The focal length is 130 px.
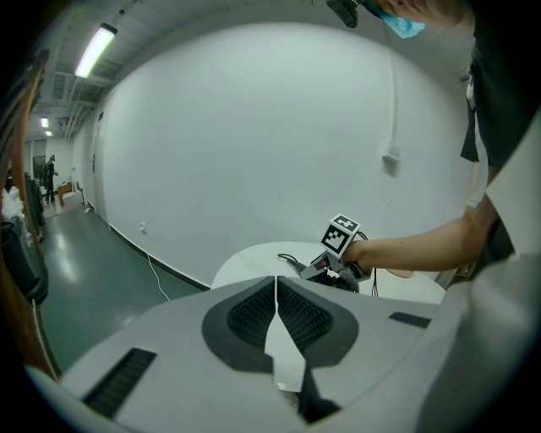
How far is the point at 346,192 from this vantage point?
1.957 ft

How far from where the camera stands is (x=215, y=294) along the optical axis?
0.07m

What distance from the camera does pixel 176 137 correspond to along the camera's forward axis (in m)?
0.66

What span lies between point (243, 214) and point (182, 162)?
539mm

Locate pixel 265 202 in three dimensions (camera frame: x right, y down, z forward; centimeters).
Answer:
(-3.6, -6.8, 67.4)

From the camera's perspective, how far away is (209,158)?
66.1cm

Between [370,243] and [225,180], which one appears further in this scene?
[225,180]

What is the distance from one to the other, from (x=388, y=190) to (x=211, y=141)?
1.03 metres

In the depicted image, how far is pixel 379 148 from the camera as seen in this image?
19.84 inches

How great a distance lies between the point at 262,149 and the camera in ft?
1.99

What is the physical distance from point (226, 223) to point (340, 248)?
0.65m

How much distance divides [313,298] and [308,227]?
62.5 cm

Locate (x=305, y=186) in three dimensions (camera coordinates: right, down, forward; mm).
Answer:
(166, -146, 621)

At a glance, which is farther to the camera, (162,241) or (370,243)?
(162,241)

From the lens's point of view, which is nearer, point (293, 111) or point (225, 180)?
point (293, 111)

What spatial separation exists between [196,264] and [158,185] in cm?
68.5

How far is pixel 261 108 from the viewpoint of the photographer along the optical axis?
0.55m

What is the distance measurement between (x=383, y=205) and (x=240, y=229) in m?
0.83

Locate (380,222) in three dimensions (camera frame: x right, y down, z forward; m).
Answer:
(0.620, 0.043, 0.602)

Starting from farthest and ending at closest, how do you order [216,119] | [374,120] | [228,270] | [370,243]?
[216,119]
[374,120]
[228,270]
[370,243]

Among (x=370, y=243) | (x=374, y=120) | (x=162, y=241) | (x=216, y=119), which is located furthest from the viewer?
(x=162, y=241)

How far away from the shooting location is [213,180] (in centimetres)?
69.0

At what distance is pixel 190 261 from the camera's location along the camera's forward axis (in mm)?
897
